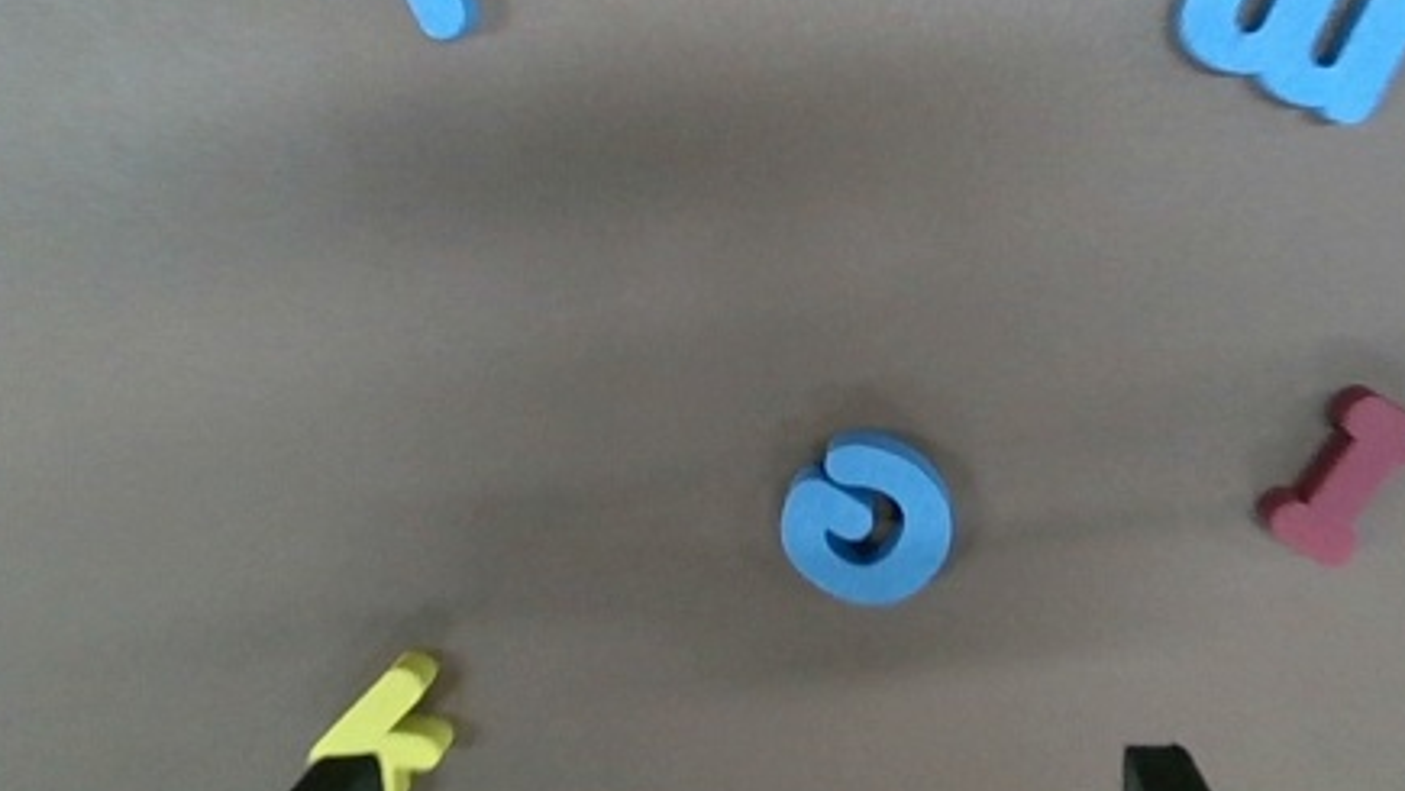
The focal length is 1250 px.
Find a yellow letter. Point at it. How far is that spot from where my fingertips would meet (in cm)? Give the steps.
Where the fingertips would meet: at (758, 770), depth: about 16.4 cm
Yellow letter: at (392, 715), depth: about 25.6 cm
Ahead = object depth - fingertip depth = 25.6 - 16.4 = 9.2 cm
Right of the fingertips: about -8.2 cm
Down from the fingertips: about 2.3 cm
Straight-line distance = sqrt(ahead^2 + right^2 + down^2) = sqrt(9.2^2 + (-8.2)^2 + 2.3^2) = 12.5 cm
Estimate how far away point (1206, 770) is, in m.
0.25
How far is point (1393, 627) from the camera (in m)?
0.24
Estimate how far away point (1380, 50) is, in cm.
20.8
